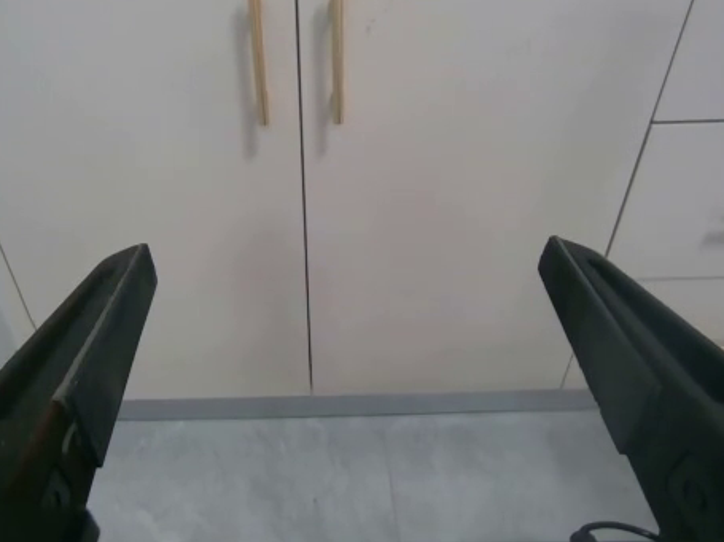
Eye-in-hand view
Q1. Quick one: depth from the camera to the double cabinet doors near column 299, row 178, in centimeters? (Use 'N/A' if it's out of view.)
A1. About 58.8 cm from the camera.

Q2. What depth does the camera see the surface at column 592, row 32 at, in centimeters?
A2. I'd say 53.2 cm.

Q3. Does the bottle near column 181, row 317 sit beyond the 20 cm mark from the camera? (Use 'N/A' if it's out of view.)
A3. N/A

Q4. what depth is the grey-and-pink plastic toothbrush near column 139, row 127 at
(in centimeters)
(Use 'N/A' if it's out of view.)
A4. N/A

